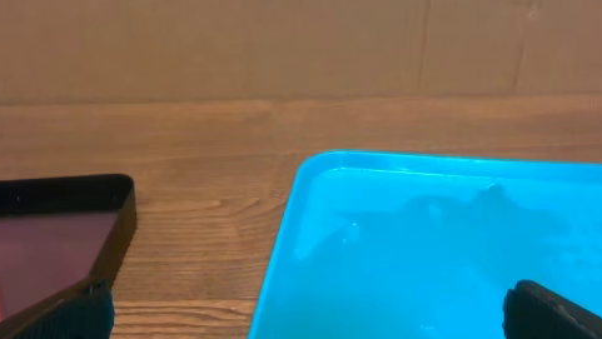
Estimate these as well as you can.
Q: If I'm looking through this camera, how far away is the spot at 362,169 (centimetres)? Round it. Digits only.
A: 44
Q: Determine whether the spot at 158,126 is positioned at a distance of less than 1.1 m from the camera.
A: yes
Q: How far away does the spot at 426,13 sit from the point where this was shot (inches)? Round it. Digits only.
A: 22
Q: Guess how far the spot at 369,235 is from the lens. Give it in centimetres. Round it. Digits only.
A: 35
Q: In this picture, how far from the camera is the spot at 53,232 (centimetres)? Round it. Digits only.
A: 37
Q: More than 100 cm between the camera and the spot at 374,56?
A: no
